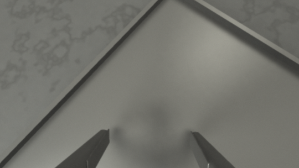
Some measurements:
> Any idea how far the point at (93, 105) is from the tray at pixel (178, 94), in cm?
My estimate is 8.5 cm.
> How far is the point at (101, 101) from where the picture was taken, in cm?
Looks like 13.6 cm.
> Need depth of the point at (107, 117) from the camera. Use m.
0.131 m.
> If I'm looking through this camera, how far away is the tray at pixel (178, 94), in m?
That's 0.132 m.
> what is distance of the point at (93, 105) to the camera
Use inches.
Estimated at 5.3 in.
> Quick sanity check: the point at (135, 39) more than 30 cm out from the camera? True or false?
False.
